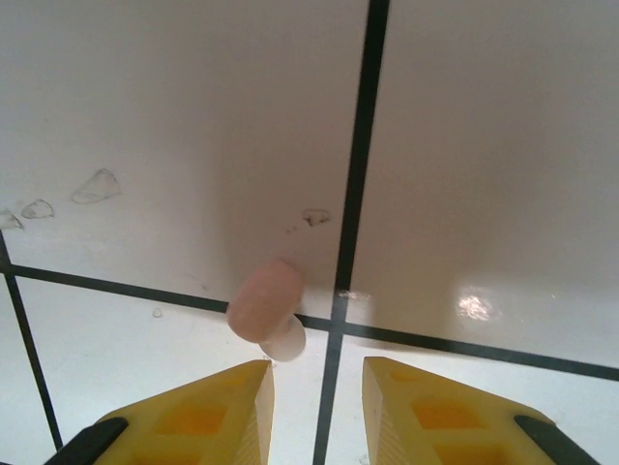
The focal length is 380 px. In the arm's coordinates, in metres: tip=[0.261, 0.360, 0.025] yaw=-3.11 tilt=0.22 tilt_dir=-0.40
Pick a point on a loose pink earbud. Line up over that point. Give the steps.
Loose pink earbud: pixel (265, 302)
Going straight down, the gripper lands at: (325, 347)
Gap right in the image ~ -0.013 m
Gap up in the image ~ 0.016 m
Image right, in the arm's axes = (cos(yaw), sin(yaw)) = (cos(-3.11), sin(-3.11)) = (-1.000, -0.032)
Image up, in the arm's axes = (-sin(yaw), cos(yaw)) = (0.032, -1.000)
Move = gap right * image right + gap up * image up = -0.013 * (-1.000, -0.032) + 0.016 * (0.032, -1.000) = (0.014, -0.016) m
New position = tip + move = (0.261, 0.360) + (0.014, -0.016) = (0.275, 0.344) m
Distance to move = sqrt(0.014**2 + (-0.016)**2) = 0.021 m
Lined up to begin with (within 0.02 m)? 0.021 >= 0.02, so no
